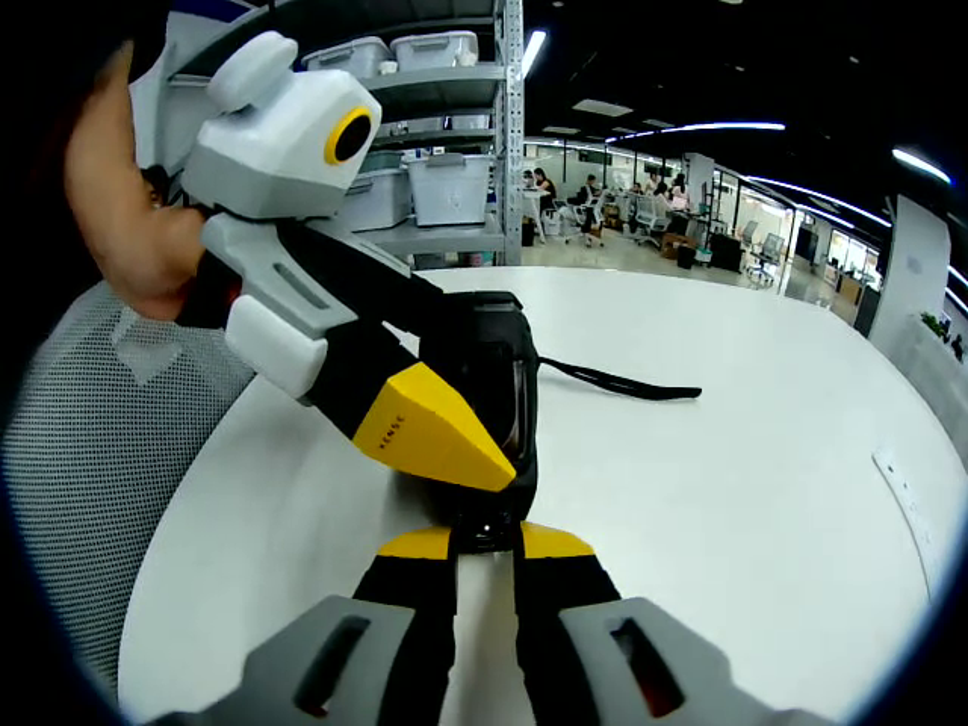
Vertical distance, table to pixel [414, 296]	76 millimeters
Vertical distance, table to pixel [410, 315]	65 millimeters
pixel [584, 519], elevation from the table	0 millimeters
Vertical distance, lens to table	136 millimeters
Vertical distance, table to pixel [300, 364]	97 millimeters
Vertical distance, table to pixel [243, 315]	112 millimeters
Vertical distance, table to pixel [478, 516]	23 millimeters
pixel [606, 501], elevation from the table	0 millimeters
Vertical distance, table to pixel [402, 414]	82 millimeters
